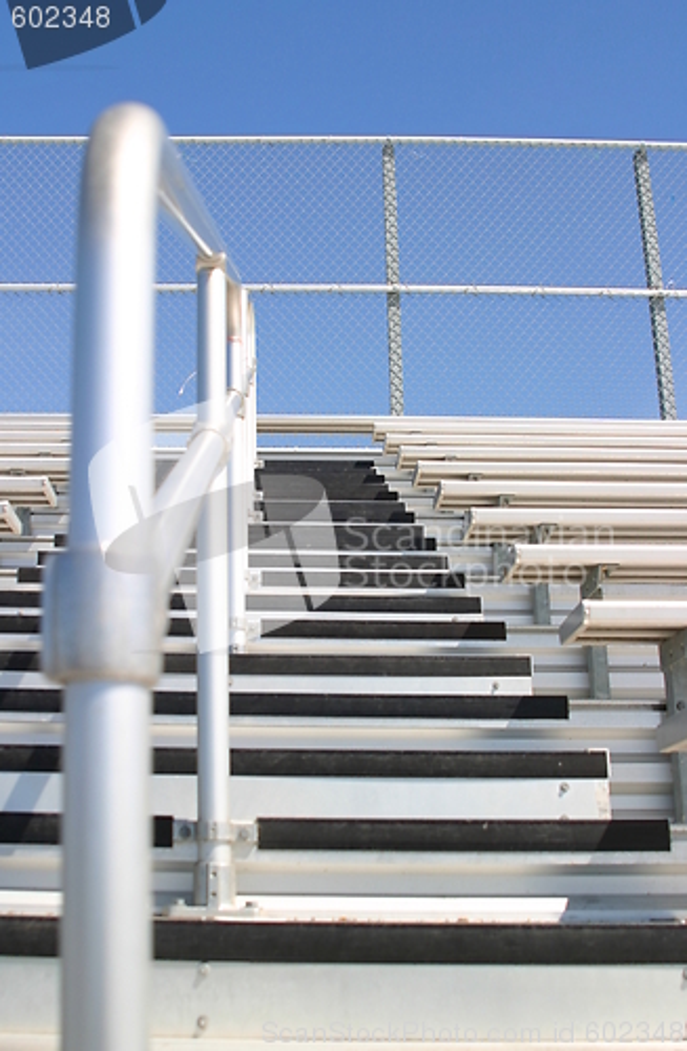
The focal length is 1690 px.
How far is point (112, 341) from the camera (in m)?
2.118
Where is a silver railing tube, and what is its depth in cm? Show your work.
Position in the image: (215, 621)
Edges: (215, 268), (215, 904)
Size in pixels = 904 − 268 = 636 px
Real size ≈ 101.1 cm
Depth = focal length × real size / size in pixels = 1690 × 101.1 / 636 = 268.6 cm
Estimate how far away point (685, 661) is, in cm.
318.8
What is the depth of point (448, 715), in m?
3.174
